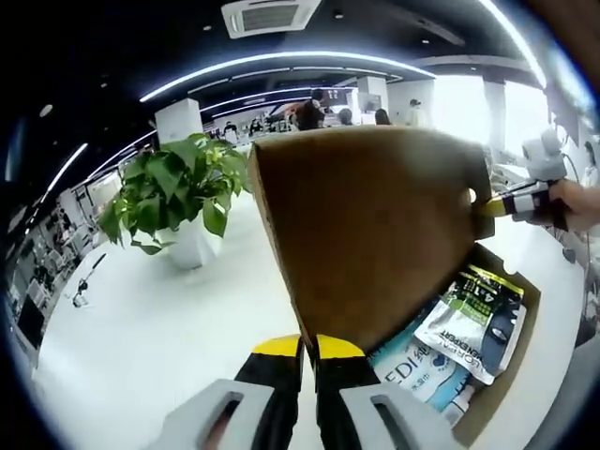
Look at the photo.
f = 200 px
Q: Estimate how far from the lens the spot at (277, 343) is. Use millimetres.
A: 88
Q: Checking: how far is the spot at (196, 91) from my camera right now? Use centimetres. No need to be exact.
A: 316
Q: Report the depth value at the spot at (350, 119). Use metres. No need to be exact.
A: 2.09
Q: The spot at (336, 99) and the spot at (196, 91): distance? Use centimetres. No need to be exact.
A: 358
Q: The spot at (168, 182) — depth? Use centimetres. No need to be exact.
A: 23
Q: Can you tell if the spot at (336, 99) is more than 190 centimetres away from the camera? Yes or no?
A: yes
